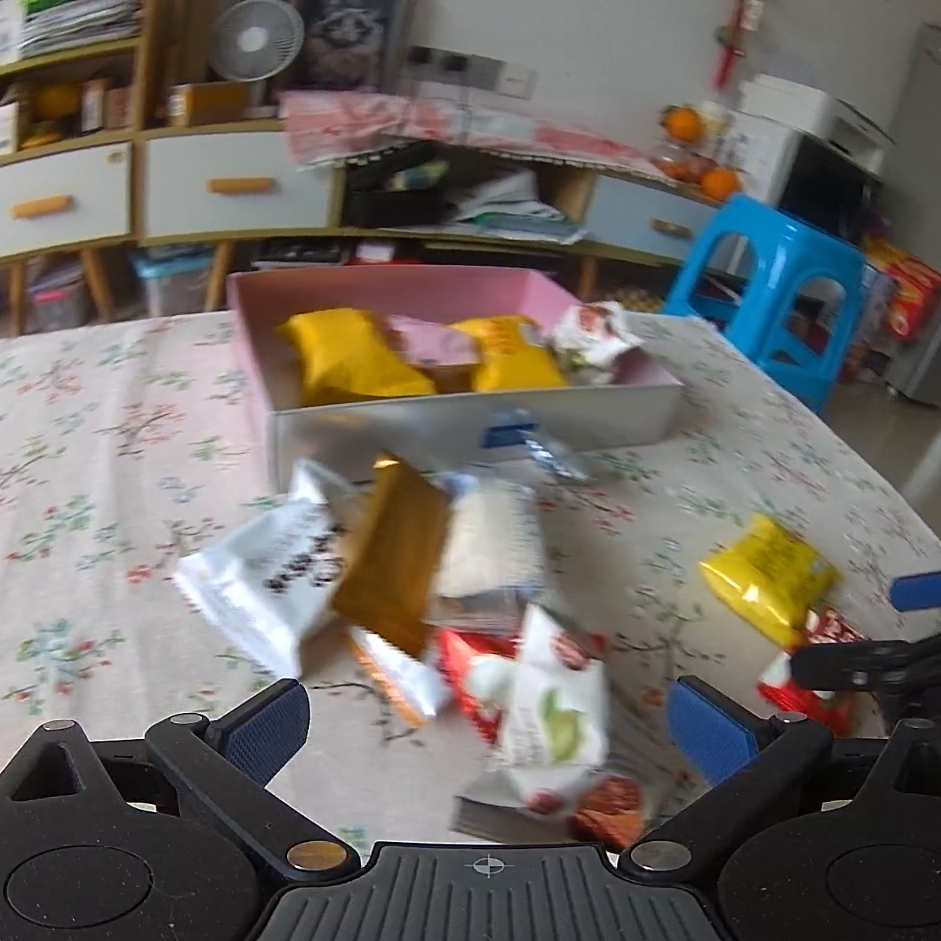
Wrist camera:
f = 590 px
**In image coordinates where x increases rightward, what sign, positive or negative, does the horizontal displacement from the white-green packet at pixel (553,707) to the white packet at pixel (270,573) have?**
Negative

**From the camera's view, to catch the brown packet at pixel (395,567) before it topples sideways into the white-green packet at pixel (553,707), put the support on its right or left side?**
Right

